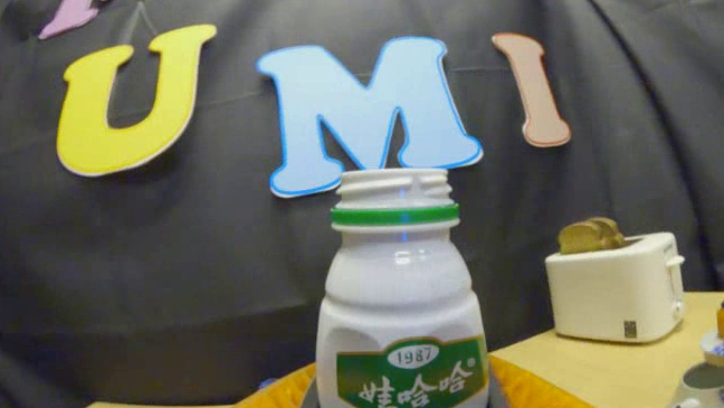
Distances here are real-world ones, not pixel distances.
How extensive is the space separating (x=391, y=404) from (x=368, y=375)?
1.2cm

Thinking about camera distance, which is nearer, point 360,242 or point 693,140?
point 360,242

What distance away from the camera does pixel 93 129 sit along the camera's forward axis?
0.406 meters

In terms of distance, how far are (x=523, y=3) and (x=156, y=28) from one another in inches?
26.66

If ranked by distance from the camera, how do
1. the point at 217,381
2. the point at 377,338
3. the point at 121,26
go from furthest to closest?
the point at 121,26 > the point at 217,381 > the point at 377,338

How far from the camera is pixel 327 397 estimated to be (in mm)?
96

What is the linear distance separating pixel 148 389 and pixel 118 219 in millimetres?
249

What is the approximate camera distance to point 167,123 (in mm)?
427

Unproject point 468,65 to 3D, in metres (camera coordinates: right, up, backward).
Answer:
(0.163, 0.248, -0.504)

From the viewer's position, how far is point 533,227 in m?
0.467

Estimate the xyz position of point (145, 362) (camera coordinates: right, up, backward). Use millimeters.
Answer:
(-276, -221, -345)

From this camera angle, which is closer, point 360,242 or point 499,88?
point 360,242

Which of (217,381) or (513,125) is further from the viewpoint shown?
(513,125)

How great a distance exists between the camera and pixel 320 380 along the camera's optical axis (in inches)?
3.95

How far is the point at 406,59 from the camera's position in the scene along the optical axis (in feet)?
1.624

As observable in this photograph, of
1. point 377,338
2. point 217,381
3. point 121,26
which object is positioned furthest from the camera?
point 121,26

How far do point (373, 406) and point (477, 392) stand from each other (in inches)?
1.31

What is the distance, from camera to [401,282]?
0.291 feet

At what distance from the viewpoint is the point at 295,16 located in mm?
493

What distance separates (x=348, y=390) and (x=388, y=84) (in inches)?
18.42

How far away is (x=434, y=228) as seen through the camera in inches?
3.73

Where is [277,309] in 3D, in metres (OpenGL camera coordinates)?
(-0.101, -0.139, -0.397)

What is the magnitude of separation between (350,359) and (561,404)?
0.070 m
